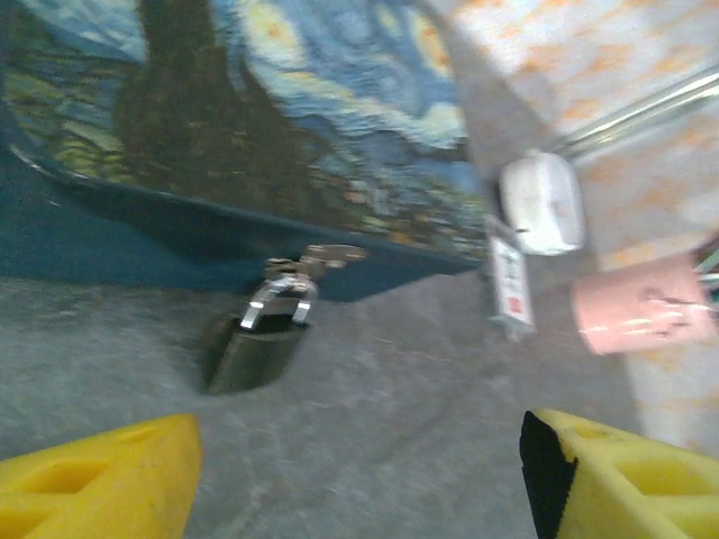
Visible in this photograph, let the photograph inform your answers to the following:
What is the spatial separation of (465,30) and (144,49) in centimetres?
49.3

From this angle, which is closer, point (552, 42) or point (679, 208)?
point (552, 42)

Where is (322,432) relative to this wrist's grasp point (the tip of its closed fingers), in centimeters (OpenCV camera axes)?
(-1.5, 3.6, 9.9)

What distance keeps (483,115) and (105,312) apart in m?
0.414

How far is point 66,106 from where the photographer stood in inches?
3.12

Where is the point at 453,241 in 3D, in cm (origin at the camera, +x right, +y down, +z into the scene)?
(3.8, -1.1, 16.9)

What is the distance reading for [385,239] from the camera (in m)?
0.138

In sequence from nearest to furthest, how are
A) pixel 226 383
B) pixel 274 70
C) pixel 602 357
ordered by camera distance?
pixel 274 70 < pixel 226 383 < pixel 602 357

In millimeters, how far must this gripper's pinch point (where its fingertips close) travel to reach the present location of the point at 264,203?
57

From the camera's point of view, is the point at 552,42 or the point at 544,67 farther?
the point at 544,67

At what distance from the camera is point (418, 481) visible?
0.227 meters

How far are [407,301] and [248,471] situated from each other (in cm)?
13.6

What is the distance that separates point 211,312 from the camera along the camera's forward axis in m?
0.171

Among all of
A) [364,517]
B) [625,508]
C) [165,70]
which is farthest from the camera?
[364,517]

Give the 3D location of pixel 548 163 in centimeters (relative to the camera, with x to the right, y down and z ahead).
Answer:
(17.6, -9.7, 39.7)

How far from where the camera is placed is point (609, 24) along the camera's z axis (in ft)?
1.706

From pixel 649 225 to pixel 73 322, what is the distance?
723mm

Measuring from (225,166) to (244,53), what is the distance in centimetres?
3.6

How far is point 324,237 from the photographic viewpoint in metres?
0.123

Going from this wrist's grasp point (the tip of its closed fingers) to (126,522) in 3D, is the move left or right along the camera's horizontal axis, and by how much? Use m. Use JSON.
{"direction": "left", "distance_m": 0.037}

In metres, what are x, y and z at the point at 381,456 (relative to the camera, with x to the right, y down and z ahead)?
(0.013, 0.090, 0.213)

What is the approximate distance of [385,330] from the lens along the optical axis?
24.3cm

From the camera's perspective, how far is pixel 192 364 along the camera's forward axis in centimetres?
16.0

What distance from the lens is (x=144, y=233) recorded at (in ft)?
0.344

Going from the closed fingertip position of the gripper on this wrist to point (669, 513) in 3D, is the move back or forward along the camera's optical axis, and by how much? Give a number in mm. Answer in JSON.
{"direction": "back", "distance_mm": 38}

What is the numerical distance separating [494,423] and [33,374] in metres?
0.264

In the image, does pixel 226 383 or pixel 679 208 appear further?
pixel 679 208
